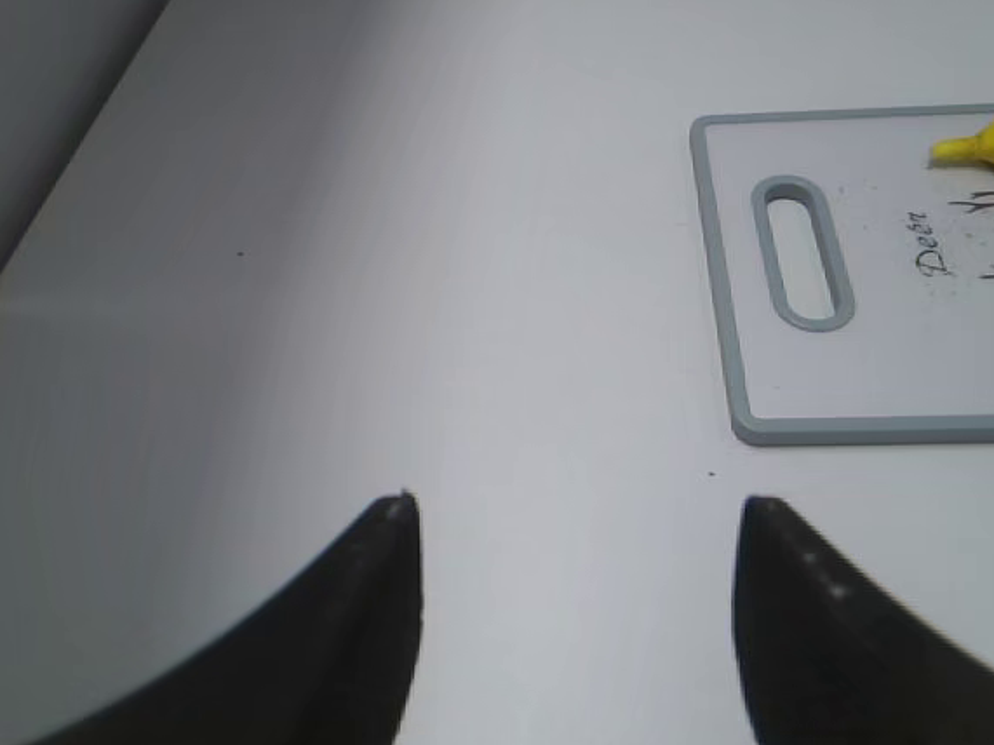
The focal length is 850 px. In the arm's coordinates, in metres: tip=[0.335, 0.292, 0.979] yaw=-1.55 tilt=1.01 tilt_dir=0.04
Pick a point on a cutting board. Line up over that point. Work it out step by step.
Cutting board: pixel (961, 328)
Spot straight below the gripper: below the image
Offset right in the image ≈ 0.183 m
Offset up in the image ≈ 0.208 m
Image right, in the arm's axes = (cos(yaw), sin(yaw)) = (cos(-1.55), sin(-1.55)) = (0.021, -1.000)
Image up, in the arm's axes = (-sin(yaw), cos(yaw)) = (1.000, 0.021)
Move = offset right · image right + offset up · image up = 0.183 · (0.021, -1.000) + 0.208 · (1.000, 0.021) = (0.212, -0.179) m
Target = tip + move = (0.335, 0.292) + (0.212, -0.179) = (0.547, 0.113) m
Distance to move = √(0.212² + (-0.179)²) = 0.277 m
Already lined up (within 0.02 m)? 0.277 ≥ 0.02, so no
